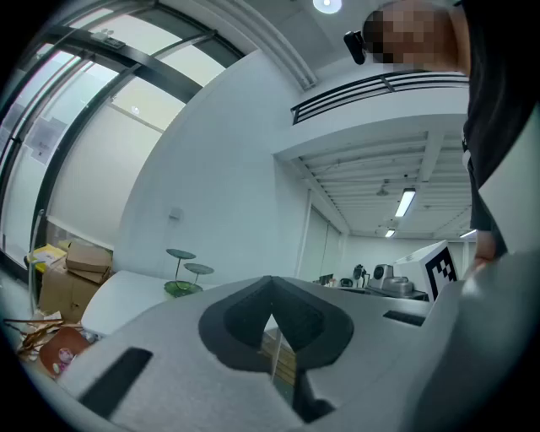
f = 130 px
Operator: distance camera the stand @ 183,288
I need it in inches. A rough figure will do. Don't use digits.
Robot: twenty-six inches
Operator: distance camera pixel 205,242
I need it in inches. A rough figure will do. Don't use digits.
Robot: forty-one inches
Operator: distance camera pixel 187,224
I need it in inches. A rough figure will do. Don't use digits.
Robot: thirty-seven inches
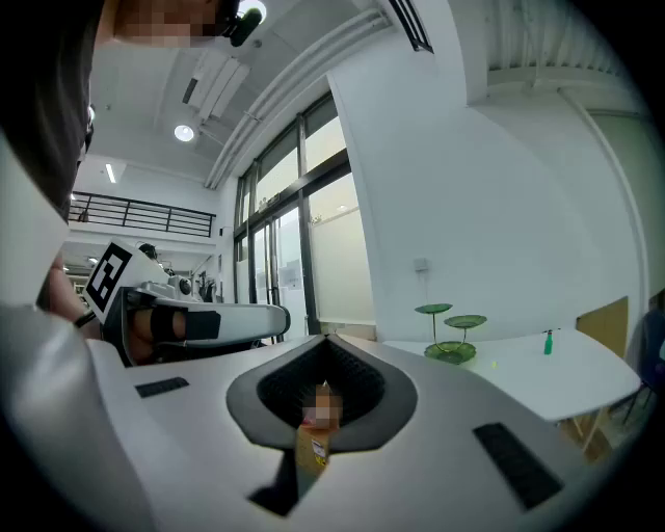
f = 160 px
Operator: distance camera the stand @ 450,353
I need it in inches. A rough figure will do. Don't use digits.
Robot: twenty-three inches
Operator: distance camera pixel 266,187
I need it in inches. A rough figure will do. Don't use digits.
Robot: one hundred twenty-one inches
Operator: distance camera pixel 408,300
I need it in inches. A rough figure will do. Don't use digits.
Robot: forty inches
